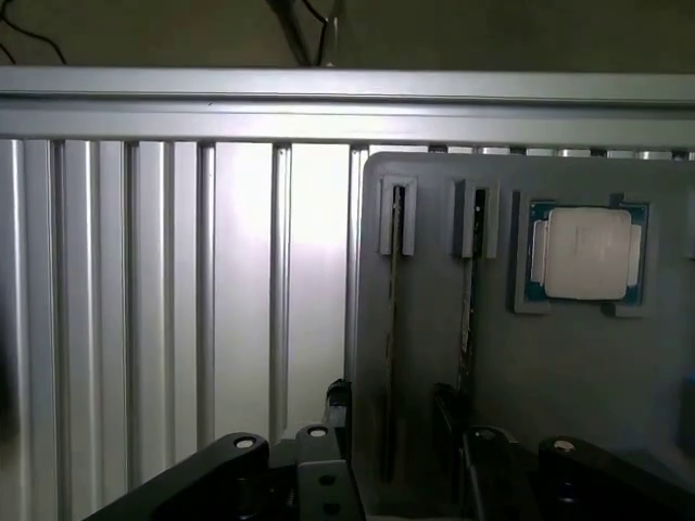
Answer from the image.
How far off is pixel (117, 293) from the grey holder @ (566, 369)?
23.4 cm

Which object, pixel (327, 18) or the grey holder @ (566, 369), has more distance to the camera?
pixel (327, 18)

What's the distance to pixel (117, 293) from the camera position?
22.7 cm

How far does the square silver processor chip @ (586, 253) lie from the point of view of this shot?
19.3 cm

